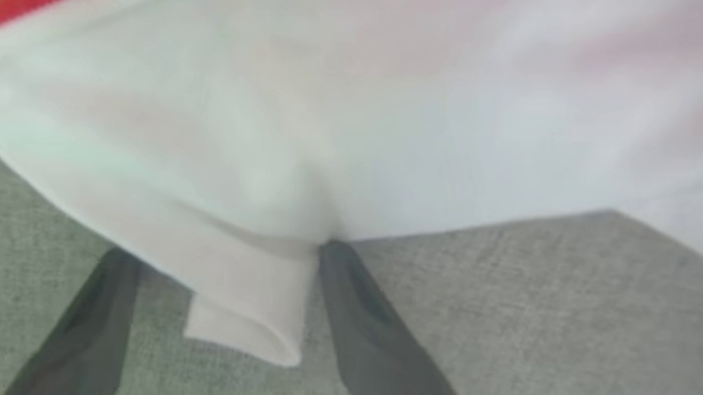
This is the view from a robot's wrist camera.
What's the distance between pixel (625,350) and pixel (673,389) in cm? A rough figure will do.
It's about 2 cm.
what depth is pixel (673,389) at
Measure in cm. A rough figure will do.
It's roughly 11 cm from the lens.
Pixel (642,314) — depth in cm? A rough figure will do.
About 10 cm.
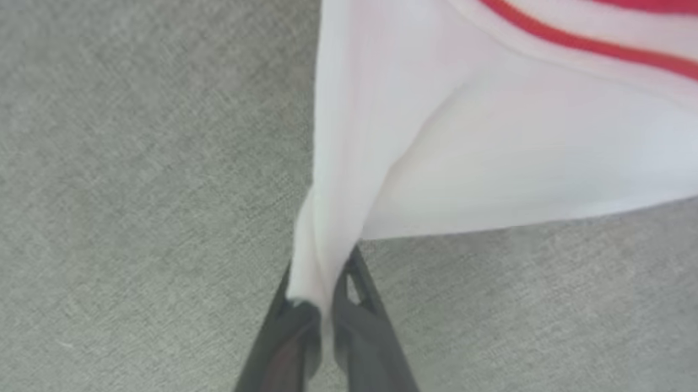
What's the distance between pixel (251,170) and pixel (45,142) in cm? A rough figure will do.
It's about 7 cm.
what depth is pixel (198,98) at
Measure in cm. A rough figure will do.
It's roughly 12 cm from the lens.
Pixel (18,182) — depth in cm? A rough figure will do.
About 13 cm.
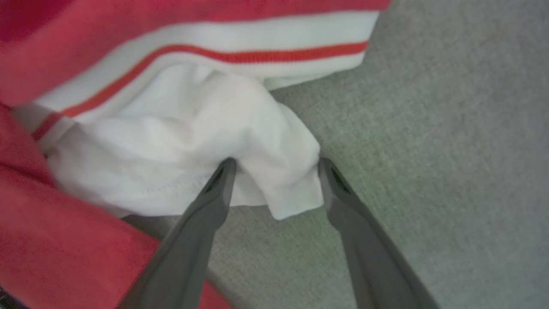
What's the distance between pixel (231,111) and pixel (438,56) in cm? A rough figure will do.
It's about 8 cm.
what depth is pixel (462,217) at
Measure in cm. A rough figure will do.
It's roughly 10 cm from the lens.
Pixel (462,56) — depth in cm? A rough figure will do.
About 8 cm.
